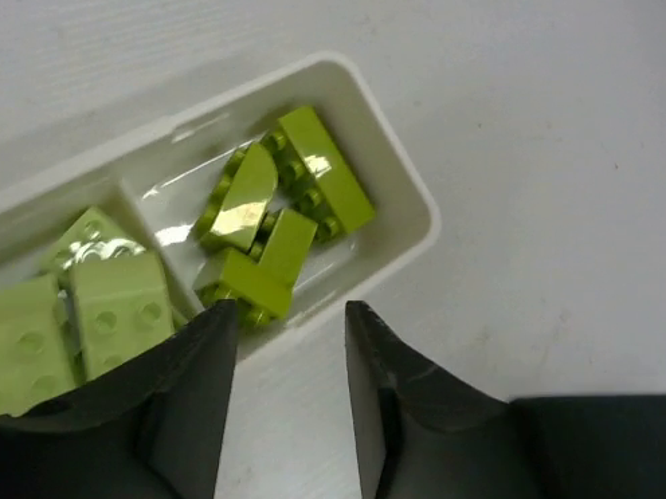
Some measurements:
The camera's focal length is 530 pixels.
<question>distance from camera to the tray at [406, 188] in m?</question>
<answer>Around 0.244 m</answer>
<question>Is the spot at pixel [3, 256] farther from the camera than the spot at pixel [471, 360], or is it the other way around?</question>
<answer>The spot at pixel [471, 360]</answer>
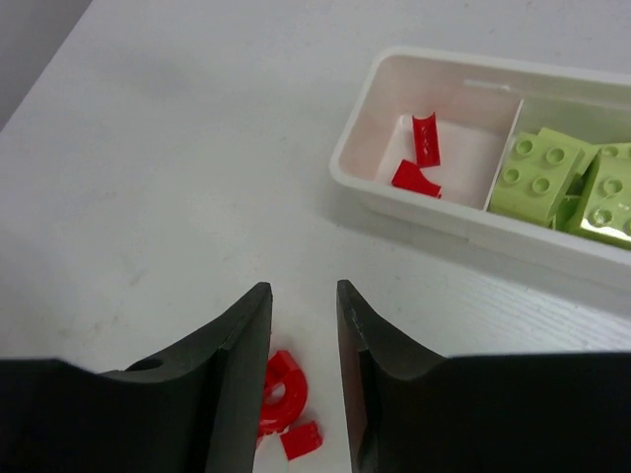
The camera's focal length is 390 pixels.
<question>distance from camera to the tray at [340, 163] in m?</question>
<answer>Around 0.232 m</answer>
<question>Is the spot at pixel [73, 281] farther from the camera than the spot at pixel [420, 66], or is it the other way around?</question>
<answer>The spot at pixel [73, 281]</answer>
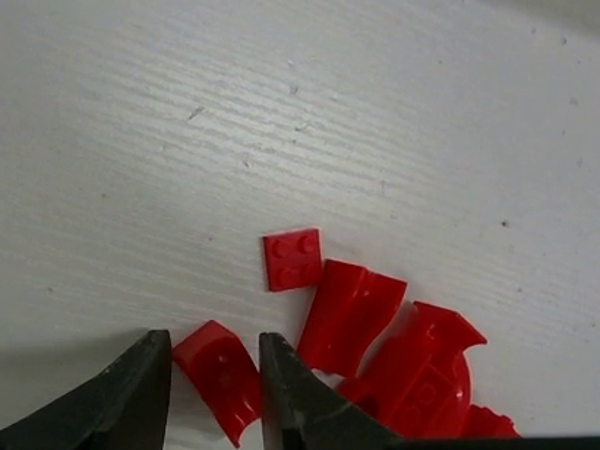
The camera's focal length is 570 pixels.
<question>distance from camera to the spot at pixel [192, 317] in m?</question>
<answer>Around 0.150 m</answer>
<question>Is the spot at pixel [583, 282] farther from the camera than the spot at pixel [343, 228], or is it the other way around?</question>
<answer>The spot at pixel [583, 282]</answer>
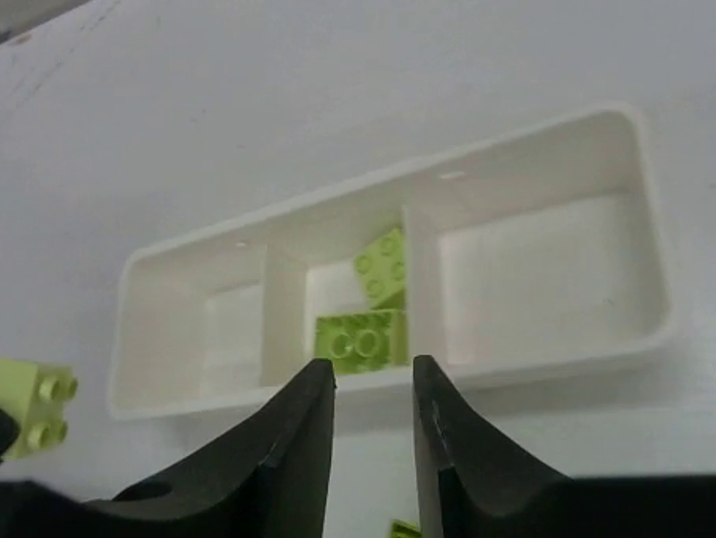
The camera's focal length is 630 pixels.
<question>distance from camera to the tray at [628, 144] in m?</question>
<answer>Around 0.238 m</answer>
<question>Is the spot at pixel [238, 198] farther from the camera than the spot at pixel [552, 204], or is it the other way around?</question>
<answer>The spot at pixel [238, 198]</answer>
